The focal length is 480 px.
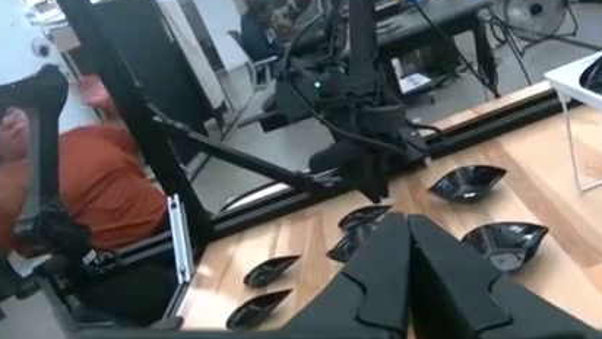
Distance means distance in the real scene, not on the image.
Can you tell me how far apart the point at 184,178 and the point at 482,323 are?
815 mm

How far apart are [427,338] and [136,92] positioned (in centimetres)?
75.6

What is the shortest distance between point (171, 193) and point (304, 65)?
34.9 centimetres

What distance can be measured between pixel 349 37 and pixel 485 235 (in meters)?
0.362

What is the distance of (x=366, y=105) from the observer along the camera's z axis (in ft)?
2.274

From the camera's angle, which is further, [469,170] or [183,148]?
[183,148]

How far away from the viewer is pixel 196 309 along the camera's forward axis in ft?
2.361

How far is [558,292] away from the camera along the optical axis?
422 millimetres

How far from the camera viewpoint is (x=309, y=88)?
643mm

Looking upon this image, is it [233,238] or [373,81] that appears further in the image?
[233,238]

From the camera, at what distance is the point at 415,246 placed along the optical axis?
3.39 inches

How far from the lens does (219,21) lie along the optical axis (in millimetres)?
4979

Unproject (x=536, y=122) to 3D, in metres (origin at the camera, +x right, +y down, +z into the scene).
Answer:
(0.409, -0.082, 0.774)

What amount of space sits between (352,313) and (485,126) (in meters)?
0.831

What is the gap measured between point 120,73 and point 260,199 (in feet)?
1.150

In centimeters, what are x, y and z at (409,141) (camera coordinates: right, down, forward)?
(19.5, -5.1, 83.0)

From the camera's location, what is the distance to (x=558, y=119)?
753 millimetres

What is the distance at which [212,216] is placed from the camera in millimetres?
963

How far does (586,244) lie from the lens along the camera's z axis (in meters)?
0.461

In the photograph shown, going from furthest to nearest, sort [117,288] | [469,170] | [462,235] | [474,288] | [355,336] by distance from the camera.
[117,288] > [469,170] > [462,235] > [474,288] > [355,336]

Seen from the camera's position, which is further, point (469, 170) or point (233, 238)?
point (233, 238)

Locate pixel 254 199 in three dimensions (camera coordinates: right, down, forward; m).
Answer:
(-0.088, 0.059, 0.967)

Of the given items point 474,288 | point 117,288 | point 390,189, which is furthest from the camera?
point 117,288
